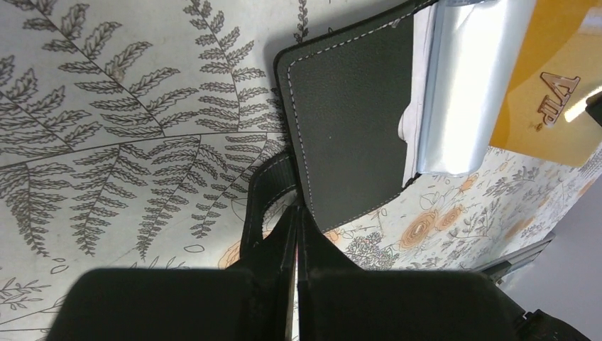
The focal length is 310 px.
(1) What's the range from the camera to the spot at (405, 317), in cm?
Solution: It's 3.1 centimeters away.
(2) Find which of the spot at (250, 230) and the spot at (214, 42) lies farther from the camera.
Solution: The spot at (250, 230) is the more distant one.
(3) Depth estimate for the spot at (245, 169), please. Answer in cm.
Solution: I'd estimate 12.1 centimeters.
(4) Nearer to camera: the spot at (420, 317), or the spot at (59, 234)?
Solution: The spot at (420, 317) sits closer.
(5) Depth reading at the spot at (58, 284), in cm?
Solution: 10.7 centimeters, roughly.
